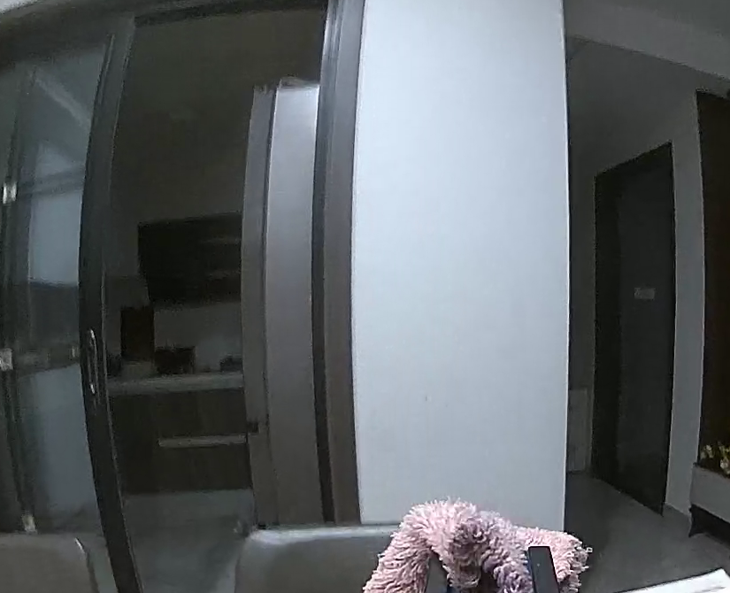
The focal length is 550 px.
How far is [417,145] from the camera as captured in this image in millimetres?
1403

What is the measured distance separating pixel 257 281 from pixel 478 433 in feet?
2.541

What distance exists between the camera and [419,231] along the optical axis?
1.392 m

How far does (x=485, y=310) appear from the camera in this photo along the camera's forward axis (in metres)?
1.392

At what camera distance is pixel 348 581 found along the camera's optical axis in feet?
1.943

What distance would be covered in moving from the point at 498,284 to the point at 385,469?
1.854 ft

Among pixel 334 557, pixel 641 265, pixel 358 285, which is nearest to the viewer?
pixel 334 557

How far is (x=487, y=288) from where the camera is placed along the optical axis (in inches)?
54.87

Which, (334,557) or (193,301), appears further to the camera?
(193,301)

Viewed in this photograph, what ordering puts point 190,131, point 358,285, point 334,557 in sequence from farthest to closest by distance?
point 190,131 > point 358,285 > point 334,557

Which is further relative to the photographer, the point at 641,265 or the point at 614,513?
the point at 641,265

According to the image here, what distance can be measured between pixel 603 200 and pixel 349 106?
251.6 centimetres

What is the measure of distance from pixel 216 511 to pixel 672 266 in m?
2.857

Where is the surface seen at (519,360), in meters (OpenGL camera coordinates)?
(0.407, -0.166, -1.388)

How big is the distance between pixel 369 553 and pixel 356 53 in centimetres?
127.5

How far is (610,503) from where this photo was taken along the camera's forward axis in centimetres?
273.7

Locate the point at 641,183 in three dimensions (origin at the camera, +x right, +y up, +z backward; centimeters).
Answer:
(155.5, 73.2, -286.7)

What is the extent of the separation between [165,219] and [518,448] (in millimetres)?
2823

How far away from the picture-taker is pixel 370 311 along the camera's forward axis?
137.4 centimetres

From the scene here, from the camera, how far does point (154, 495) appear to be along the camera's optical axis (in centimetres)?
310.1

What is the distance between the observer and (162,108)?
276.3 cm

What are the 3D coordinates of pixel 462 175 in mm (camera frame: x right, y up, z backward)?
(243, 324, -1406)

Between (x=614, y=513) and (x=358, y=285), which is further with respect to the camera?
(x=614, y=513)
